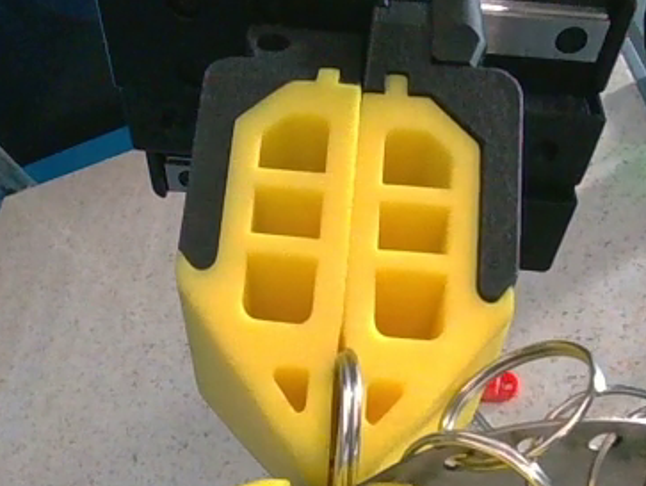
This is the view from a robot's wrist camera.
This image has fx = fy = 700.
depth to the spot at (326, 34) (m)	0.127
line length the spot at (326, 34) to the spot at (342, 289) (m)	0.053
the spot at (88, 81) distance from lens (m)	0.819
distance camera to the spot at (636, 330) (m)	0.415
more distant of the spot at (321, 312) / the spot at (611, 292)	spot at (611, 292)
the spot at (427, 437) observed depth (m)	0.097
